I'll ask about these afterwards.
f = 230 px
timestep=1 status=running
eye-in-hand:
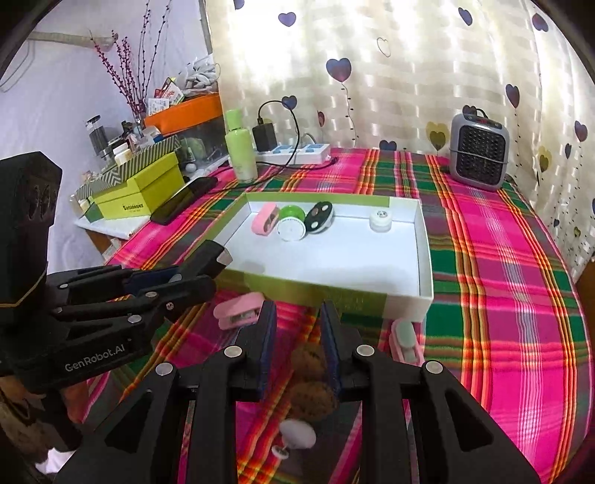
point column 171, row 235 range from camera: 0.343 metres
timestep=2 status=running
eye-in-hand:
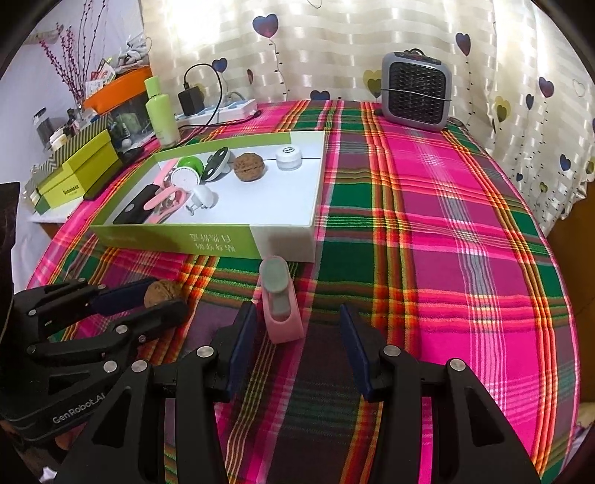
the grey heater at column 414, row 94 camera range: 0.260 metres
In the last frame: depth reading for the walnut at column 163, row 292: 0.128 metres
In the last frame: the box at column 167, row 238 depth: 0.160 metres
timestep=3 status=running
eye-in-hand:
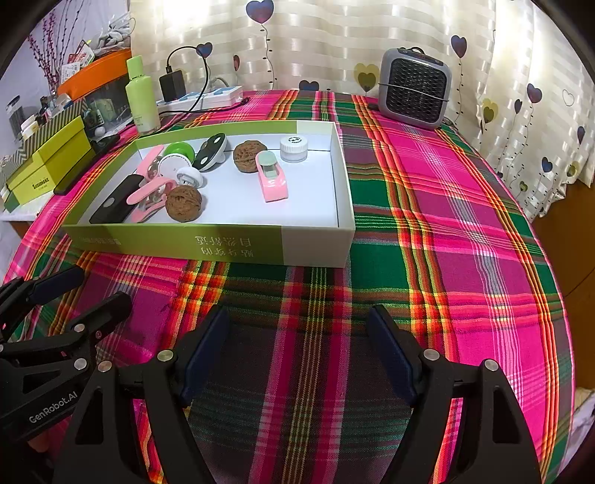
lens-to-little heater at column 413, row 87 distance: 0.254 metres
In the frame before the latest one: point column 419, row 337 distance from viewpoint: 0.112 metres
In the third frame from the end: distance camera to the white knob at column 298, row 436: 0.105 metres
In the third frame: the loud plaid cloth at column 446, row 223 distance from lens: 0.164 metres
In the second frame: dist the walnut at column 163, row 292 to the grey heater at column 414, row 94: 0.402 metres
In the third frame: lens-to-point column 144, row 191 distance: 0.154 metres
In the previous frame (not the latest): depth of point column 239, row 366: 0.078 metres
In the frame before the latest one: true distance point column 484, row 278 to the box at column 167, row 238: 0.246 metres
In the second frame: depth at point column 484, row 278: 0.127 metres
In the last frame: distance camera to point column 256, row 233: 0.116 metres
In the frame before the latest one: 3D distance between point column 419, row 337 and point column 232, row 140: 0.261 metres
